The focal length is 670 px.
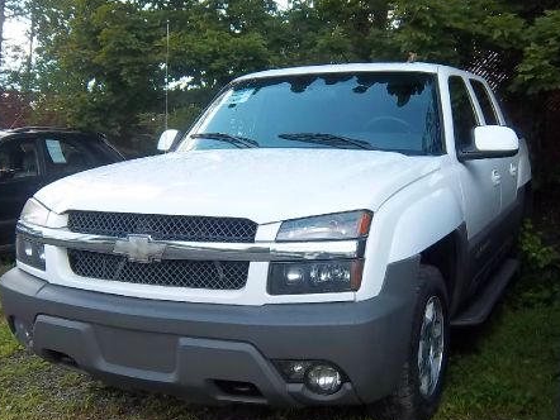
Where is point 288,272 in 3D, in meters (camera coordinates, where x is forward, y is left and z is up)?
(2.58, -0.03, -0.24)

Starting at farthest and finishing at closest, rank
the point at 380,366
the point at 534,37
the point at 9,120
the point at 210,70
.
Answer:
the point at 9,120 → the point at 210,70 → the point at 534,37 → the point at 380,366

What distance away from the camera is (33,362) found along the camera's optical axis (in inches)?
162

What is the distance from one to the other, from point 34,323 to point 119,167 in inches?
39.0

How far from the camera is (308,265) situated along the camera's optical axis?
257 cm

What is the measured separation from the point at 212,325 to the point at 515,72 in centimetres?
455

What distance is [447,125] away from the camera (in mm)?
3774

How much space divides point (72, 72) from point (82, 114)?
56cm

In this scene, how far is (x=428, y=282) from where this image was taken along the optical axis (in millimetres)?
3021

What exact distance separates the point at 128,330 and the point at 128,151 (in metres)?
7.06

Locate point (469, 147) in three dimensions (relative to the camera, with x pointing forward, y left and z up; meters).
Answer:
(3.96, -1.12, 0.37)

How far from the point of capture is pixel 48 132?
7388 mm

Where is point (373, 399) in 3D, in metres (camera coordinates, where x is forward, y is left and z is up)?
(2.64, -0.37, -0.75)

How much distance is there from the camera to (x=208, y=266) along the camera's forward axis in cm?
270

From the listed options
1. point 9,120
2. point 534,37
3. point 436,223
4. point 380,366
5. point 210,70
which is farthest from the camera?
point 9,120

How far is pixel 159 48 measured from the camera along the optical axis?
7.92 meters

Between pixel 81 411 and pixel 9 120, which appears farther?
pixel 9 120

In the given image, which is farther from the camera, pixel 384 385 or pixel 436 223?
pixel 436 223

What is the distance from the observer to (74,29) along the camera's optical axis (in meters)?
8.81

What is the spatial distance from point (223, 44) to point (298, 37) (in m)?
0.96

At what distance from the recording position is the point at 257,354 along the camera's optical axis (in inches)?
99.3

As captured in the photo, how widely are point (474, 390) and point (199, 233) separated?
5.87 feet
